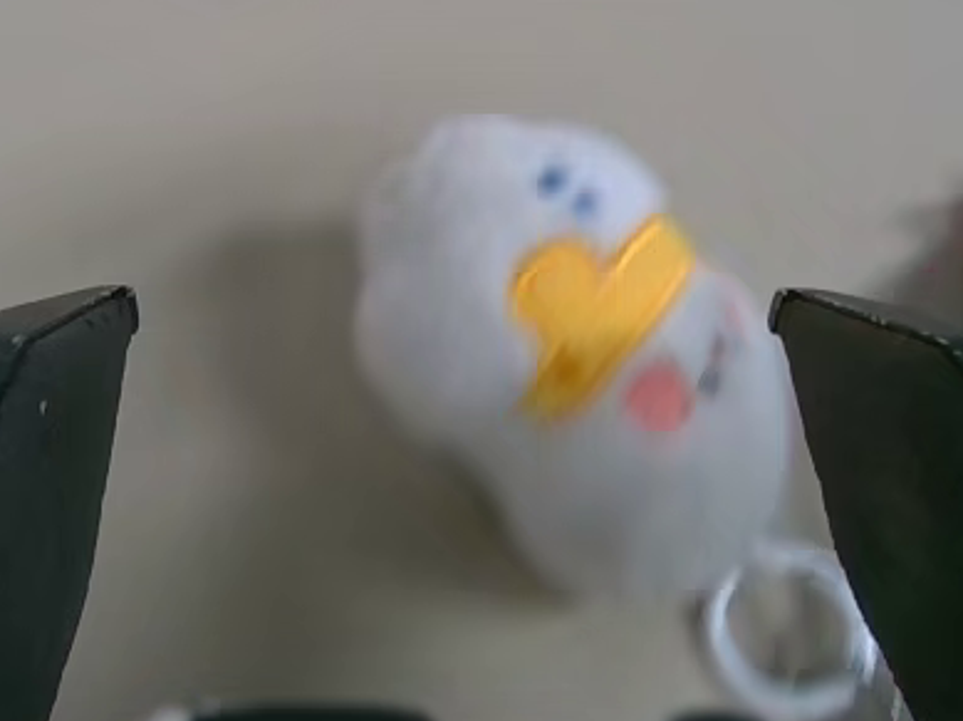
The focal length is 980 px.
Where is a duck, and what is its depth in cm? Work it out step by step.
Location: (578, 343)
Endpoints: (396, 164), (756, 539)
Apparent size = √((756 − 396)² + (539 − 164)²) = 520 px
True size ≈ 7.0 cm
Distance from the camera = focal length × true size / apparent size = 980 × 7.0 / 520 = 13.2 cm
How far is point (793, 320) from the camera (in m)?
0.105
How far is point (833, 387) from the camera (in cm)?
9.4
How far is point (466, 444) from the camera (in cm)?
13.0
